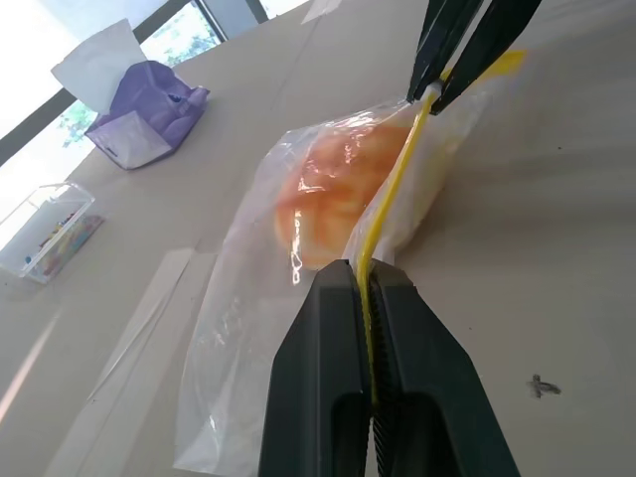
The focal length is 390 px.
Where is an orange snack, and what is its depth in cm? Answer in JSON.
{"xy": [330, 189], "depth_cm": 18.9}
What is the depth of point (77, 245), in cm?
38.3
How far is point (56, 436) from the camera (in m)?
0.216
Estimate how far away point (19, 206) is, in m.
0.415
